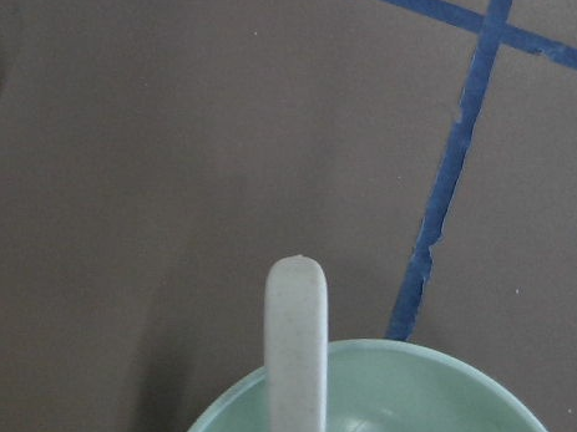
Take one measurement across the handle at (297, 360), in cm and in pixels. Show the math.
True span ≈ 1.6 cm
Edges: (264, 360), (327, 360)
Span in the image = 327 - 264 = 63 px
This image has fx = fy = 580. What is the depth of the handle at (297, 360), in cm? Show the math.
Distance from the camera = focal length * true span / span in the image = 580 * 1.6 / 63 = 14.7 cm
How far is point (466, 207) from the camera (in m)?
0.243
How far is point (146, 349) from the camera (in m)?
0.227
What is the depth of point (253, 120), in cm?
24.6
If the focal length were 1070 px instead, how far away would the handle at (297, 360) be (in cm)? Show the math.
Distance from the camera = focal length * true span / span in the image = 1070 * 1.6 / 63 = 27.2 cm
